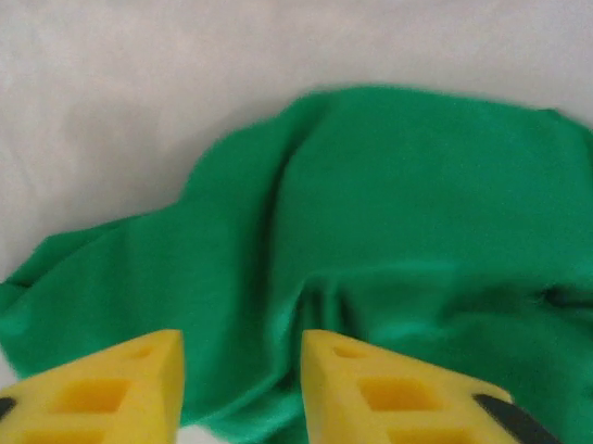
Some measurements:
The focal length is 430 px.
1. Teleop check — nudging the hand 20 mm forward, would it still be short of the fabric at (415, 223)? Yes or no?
Yes
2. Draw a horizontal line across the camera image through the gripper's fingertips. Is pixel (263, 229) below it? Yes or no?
No
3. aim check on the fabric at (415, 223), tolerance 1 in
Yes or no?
No
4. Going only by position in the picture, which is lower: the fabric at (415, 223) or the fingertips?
The fingertips
